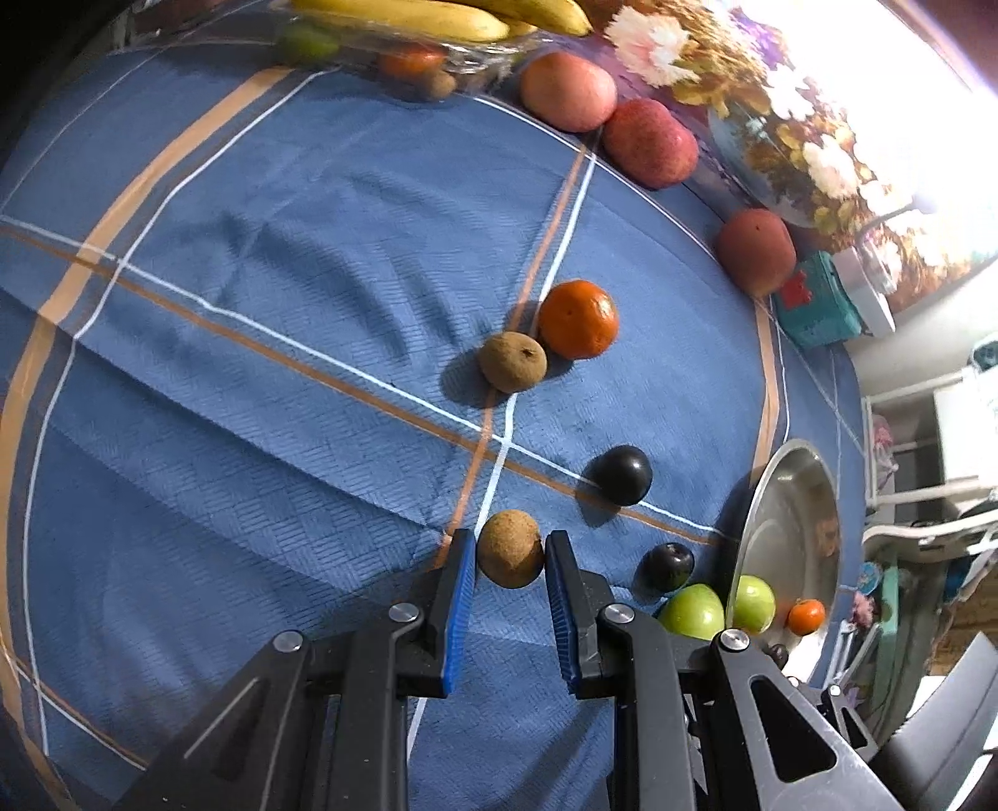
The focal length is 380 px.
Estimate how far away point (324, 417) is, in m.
0.129
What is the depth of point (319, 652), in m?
0.067
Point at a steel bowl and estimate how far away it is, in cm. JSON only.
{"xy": [791, 539], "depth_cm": 26.0}
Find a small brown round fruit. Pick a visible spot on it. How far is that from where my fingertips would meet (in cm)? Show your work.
Where the fingertips would meet: at (504, 538), depth: about 13.1 cm
Small brown round fruit: at (511, 553), depth: about 11.8 cm
Ahead = object depth - fingertip depth = 11.8 - 13.1 = -1.3 cm
Right of the fingertips: about 0.2 cm
Down from the fingertips: about 0.1 cm
Distance = sqrt(ahead^2 + right^2 + down^2) = sqrt((-1.3)^2 + 0.2^2 + 0.1^2) = 1.3 cm
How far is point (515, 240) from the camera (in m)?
0.176
